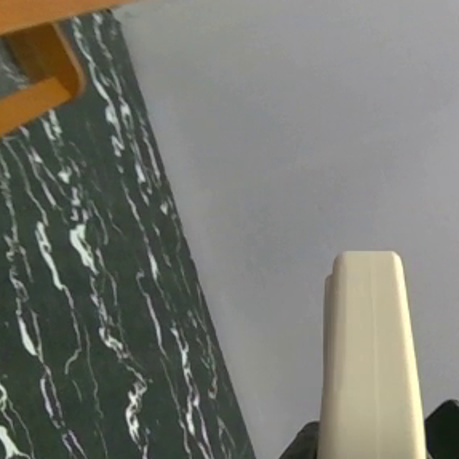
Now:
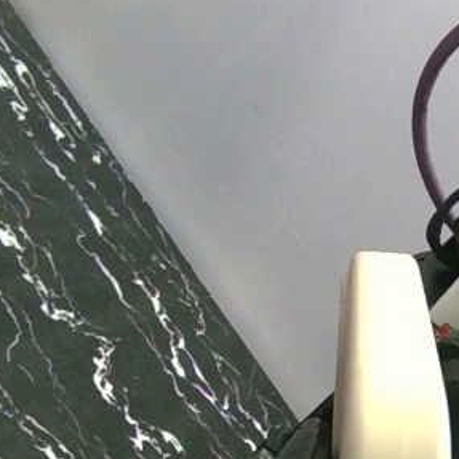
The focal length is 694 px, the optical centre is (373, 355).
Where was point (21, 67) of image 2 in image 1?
[126, 109]
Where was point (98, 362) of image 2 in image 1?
[132, 397]
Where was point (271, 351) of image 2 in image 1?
[262, 431]
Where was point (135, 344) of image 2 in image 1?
[162, 390]
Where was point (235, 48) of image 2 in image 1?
[317, 154]
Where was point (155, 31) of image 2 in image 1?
[250, 116]
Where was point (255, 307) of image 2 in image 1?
[259, 386]
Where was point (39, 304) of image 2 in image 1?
[98, 327]
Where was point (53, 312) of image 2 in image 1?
[107, 339]
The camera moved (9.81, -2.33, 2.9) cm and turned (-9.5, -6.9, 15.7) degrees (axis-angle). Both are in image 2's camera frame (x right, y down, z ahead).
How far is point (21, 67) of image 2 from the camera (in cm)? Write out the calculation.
Match in image 1: (126, 109)
Lens distortion: small
Without the rotation = (126, 109) rotated by (9.5, 6.9, -15.7) degrees = (129, 54)
Shift in x = 129 − 21 = 108 px
Pixels from centre = 129 − 373 = -244 px
Depth = (focal length × move right − pixels from centre × move ahead) / shift = (694 × 9.81 − (-244) × 2.9) / 108 = (6808.14 − (-707.6)) / 108 = 7515.74 / 108 = 69.6 cm
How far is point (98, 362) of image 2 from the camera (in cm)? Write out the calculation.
Match in image 1: (132, 397)
Lens distortion: small
Without the rotation = (132, 397) rotated by (9.5, 6.9, -15.7) degrees = (226, 334)
Shift in x = 226 − 98 = 128 px
Pixels from centre = 226 − 373 = -147 px
Depth = (focal length × move right − pixels from centre × move ahead) / shift = (694 × 9.81 − (-147) × 2.9) / 128 = (6808.14 − (-426.3)) / 128 = 7234.44 / 128 = 56.5 cm
